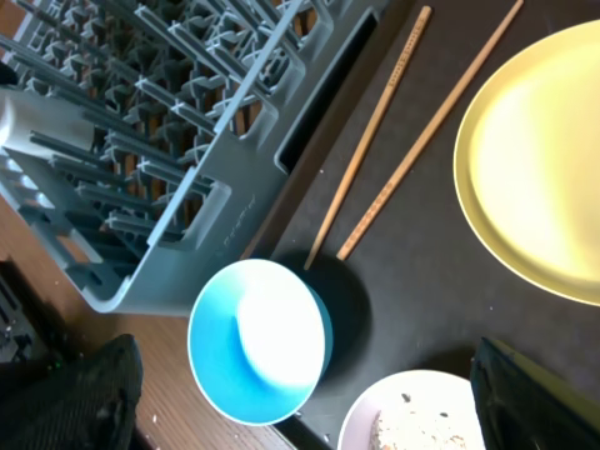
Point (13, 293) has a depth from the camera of 483 millimeters.
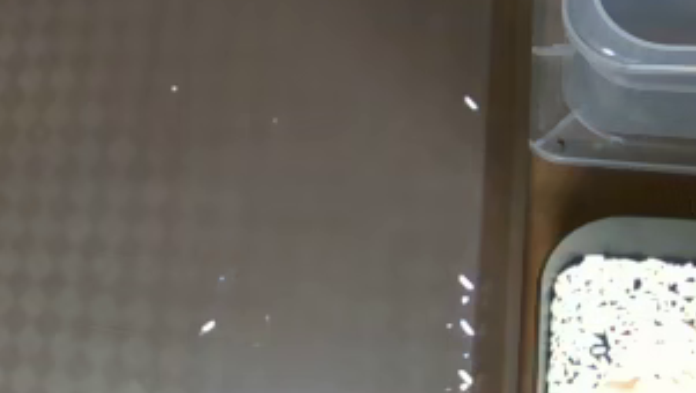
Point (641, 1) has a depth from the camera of 310 millimeters.
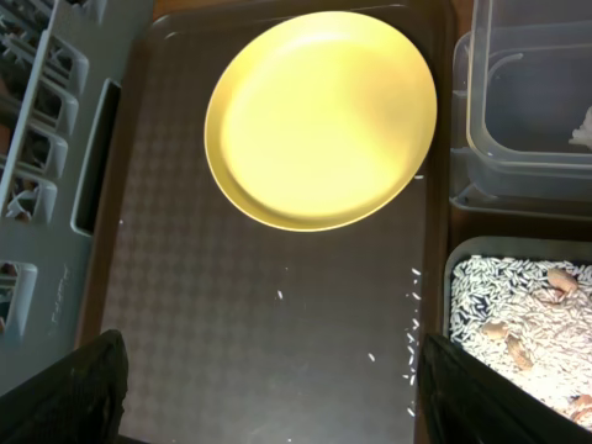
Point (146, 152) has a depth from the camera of 376 millimeters.
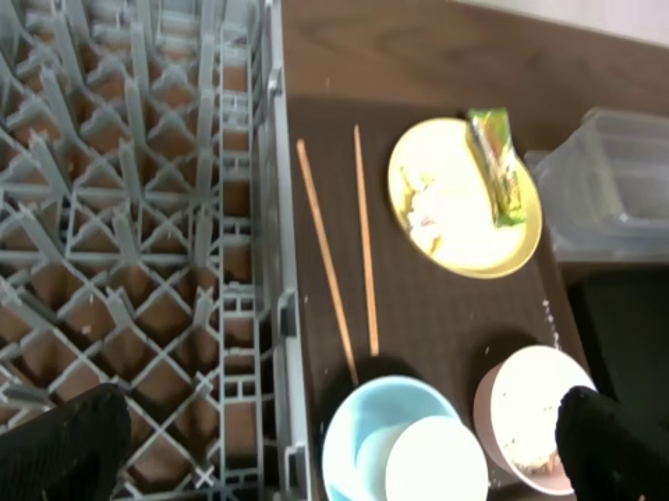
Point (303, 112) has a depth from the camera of 472 millimeters.
